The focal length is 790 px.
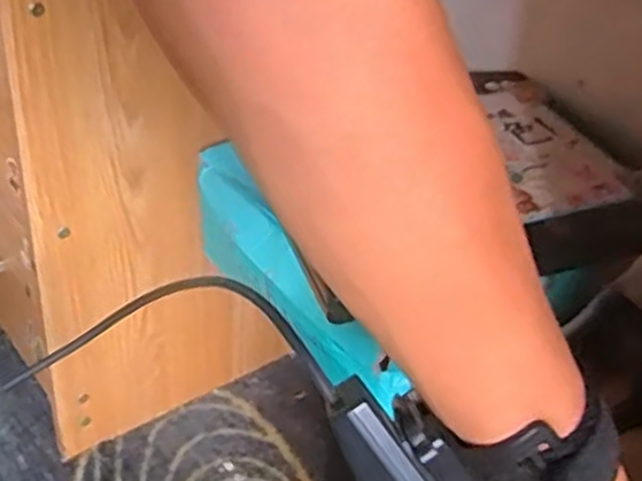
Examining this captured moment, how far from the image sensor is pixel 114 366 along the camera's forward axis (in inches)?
30.24

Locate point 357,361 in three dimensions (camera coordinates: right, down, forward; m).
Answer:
(0.024, 0.081, 0.547)

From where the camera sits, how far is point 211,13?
0.194 m

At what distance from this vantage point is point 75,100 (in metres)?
0.597

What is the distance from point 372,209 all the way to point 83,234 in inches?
19.58

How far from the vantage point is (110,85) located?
2.002 ft

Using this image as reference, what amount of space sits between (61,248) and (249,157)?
47.6 cm

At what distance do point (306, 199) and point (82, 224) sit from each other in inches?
18.99

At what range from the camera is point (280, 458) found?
0.802 meters

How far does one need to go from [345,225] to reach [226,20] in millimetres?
66

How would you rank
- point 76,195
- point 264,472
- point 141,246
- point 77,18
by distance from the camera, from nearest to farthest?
1. point 77,18
2. point 76,195
3. point 141,246
4. point 264,472

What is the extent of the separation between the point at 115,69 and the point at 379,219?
0.442 metres

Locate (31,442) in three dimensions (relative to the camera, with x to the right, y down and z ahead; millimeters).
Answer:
(-296, 206, 796)

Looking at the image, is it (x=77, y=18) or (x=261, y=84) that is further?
(x=77, y=18)

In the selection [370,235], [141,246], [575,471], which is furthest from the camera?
[141,246]

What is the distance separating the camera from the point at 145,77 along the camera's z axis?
2.049ft

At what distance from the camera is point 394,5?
0.198 m

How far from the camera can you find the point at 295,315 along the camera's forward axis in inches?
22.99

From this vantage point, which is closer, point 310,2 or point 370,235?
point 310,2

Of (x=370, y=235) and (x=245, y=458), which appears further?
(x=245, y=458)

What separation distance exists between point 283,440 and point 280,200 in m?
0.629

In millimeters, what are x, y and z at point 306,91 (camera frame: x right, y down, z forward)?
(-4, -39, 204)

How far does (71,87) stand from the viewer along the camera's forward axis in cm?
59.0
